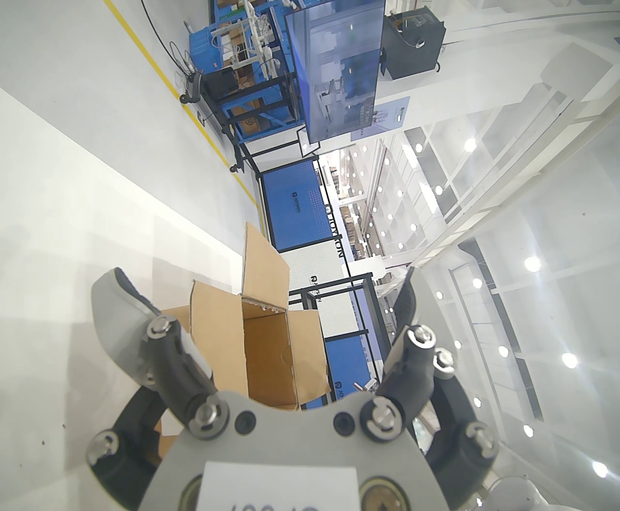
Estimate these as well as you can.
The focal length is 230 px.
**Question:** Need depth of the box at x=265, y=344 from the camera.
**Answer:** Around 0.596 m.

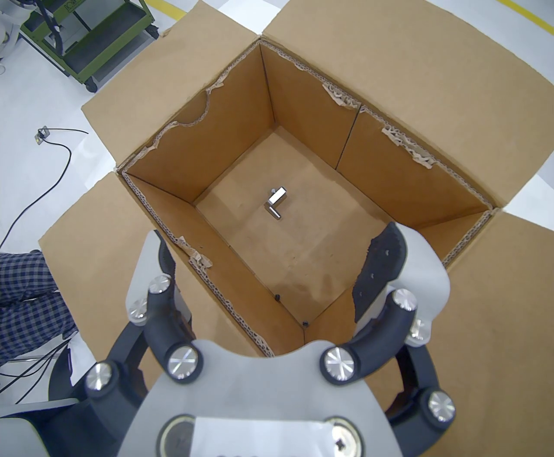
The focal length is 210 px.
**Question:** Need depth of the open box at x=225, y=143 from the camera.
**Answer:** Around 0.328 m.

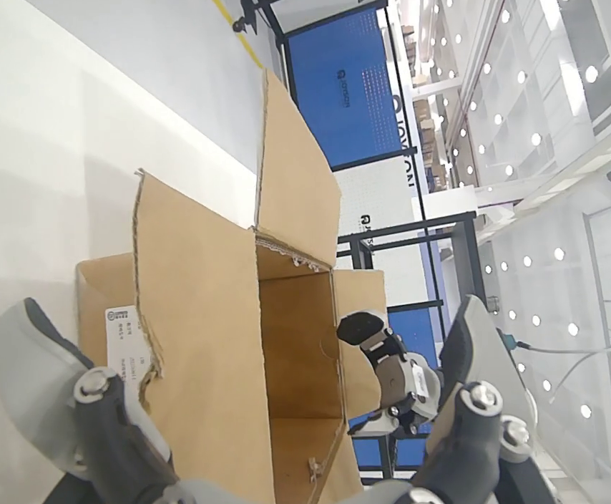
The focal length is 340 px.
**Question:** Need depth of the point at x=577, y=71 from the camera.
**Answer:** Around 4.228 m.

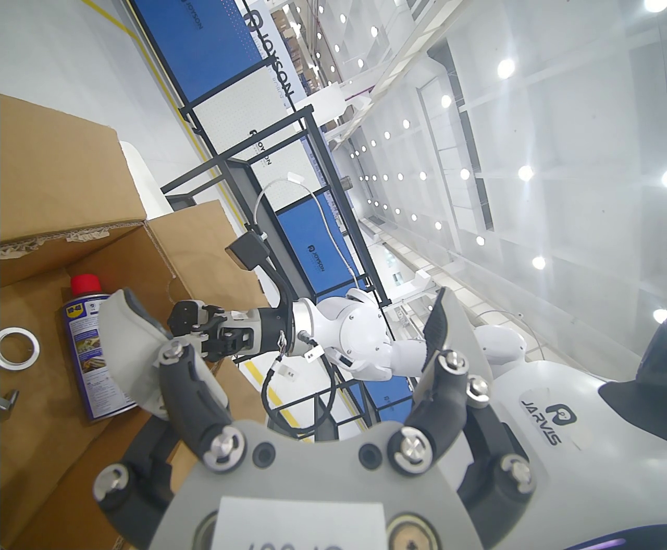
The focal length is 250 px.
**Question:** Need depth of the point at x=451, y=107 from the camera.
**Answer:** Around 4.466 m.

